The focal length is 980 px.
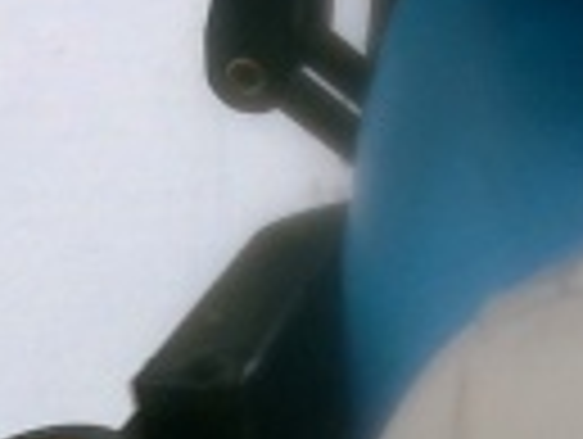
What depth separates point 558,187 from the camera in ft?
0.216

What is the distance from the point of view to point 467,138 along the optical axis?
0.073 metres

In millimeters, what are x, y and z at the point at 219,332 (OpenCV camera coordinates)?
(-5, 9, 80)

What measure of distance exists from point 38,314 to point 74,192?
5.0cm

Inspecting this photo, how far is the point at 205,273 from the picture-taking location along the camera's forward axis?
39.5 cm

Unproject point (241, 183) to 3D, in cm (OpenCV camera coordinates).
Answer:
(-1.7, -1.4, 39.0)

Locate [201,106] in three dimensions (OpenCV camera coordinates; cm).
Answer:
(-3.2, -4.3, 39.8)

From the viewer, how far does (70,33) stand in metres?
0.422

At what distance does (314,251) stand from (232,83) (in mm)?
37

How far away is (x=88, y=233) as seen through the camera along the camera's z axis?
1.362ft

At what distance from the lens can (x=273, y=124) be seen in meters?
0.386

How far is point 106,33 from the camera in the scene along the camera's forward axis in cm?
41.6

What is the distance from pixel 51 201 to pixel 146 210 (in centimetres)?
4.1

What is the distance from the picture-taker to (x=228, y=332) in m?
0.080

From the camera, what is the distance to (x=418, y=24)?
0.080 meters
